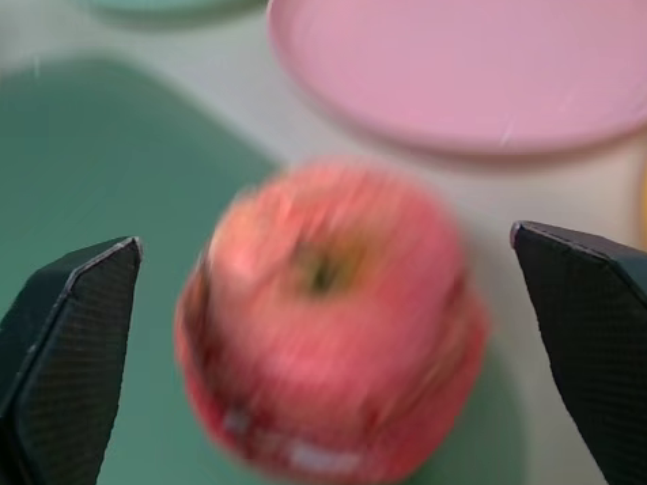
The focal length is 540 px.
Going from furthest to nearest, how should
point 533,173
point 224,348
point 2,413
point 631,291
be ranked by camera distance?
point 533,173, point 224,348, point 631,291, point 2,413

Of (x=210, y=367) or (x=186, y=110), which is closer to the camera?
(x=210, y=367)

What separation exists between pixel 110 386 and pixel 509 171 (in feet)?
0.580

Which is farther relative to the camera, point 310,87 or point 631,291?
point 310,87

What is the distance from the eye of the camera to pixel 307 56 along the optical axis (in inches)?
10.20

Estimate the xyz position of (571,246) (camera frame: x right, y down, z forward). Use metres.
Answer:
(0.039, 0.001, 0.087)

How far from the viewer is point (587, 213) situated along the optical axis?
7.79 inches

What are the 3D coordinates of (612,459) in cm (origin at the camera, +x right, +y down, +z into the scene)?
(3.9, 3.0, 7.8)

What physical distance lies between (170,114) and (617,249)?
0.213 m

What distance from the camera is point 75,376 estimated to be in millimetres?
67

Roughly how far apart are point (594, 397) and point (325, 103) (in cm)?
17.6

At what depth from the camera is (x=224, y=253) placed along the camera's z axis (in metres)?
0.108

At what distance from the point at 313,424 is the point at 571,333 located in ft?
0.146

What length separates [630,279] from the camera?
0.075 meters

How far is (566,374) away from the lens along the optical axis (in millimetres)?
89

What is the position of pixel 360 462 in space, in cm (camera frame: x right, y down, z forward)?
(0.6, 3.9, 9.8)

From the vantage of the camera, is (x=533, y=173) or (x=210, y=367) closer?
(x=210, y=367)

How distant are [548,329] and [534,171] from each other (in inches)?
5.20

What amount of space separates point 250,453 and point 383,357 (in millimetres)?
30

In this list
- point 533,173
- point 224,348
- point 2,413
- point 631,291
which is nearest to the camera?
point 2,413

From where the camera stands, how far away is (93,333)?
0.241 ft

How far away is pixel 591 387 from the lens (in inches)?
3.24

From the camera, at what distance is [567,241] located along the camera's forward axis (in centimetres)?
9.0
